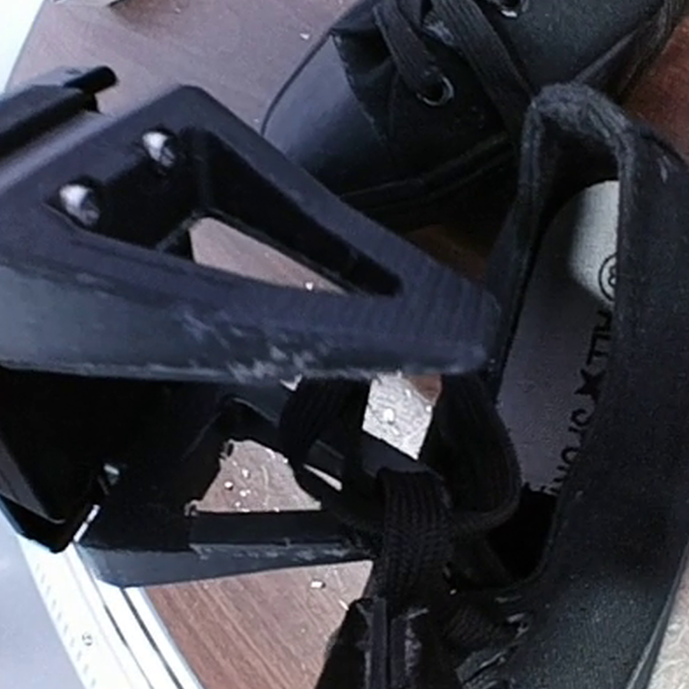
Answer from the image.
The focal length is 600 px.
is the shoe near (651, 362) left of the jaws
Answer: no
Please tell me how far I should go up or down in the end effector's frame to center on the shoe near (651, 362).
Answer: You'd move 3.6 cm up.
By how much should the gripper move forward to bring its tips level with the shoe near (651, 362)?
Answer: The shoe near (651, 362): 2.7 cm.
